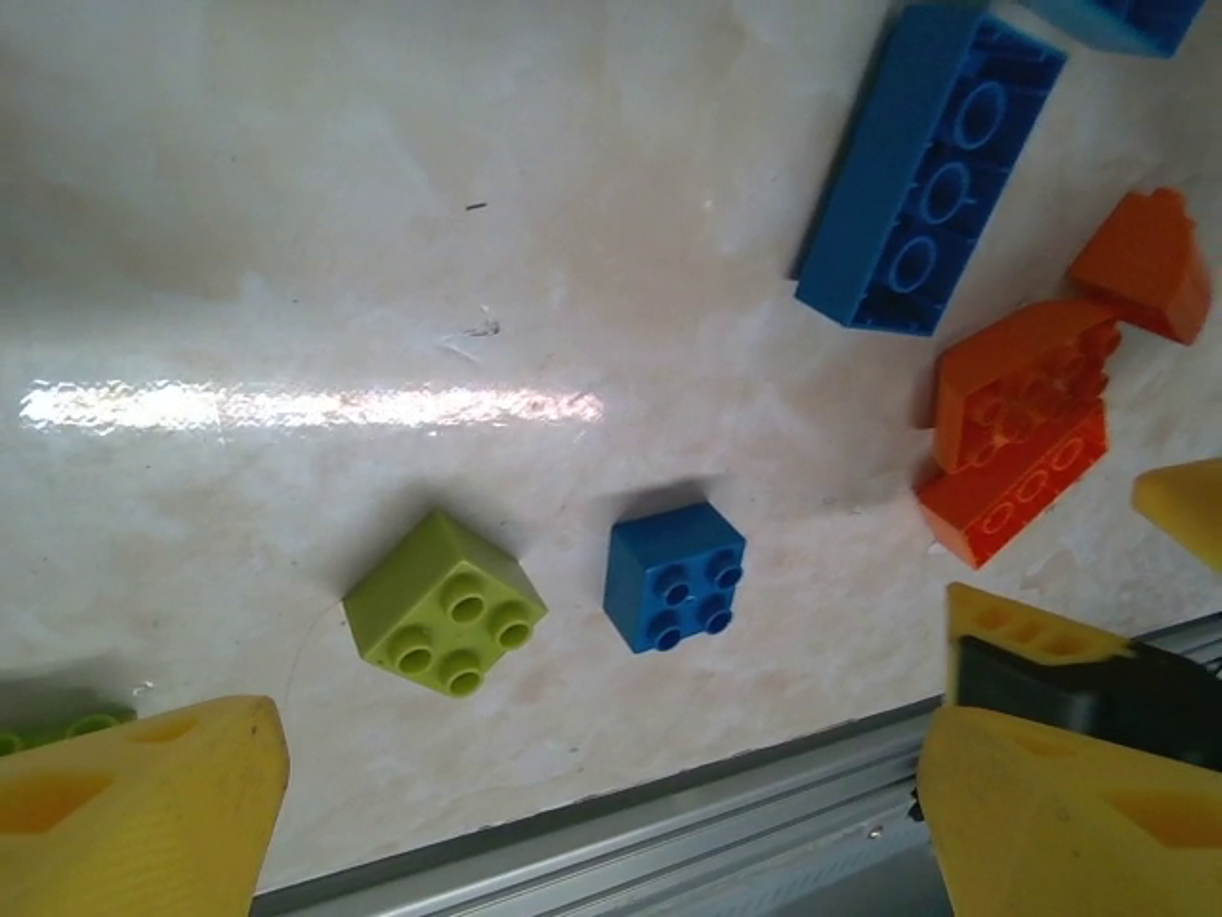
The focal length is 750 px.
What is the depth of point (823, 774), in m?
0.36
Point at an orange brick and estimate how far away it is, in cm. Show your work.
Position in the image: (1142, 262)
Endpoints: (1105, 219), (1210, 303)
Apparent size = √((1210 − 1105)² + (303 − 219)²) = 134 px
True size ≈ 4.1 cm
Depth = focal length × true size / apparent size = 750 × 4.1 / 134 = 22.9 cm
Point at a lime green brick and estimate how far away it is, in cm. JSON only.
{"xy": [447, 602], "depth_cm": 15.8}
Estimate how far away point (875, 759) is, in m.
0.39
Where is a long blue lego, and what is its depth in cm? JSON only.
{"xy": [961, 86], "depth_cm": 15.2}
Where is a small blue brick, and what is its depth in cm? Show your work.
Position in the image: (676, 562)
Endpoints: (607, 595), (742, 562)
Apparent size = √((742 − 607)² + (595 − 562)²) = 139 px
True size ≈ 3.8 cm
Depth = focal length × true size / apparent size = 750 × 3.8 / 139 = 20.5 cm
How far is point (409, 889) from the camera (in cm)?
25.0
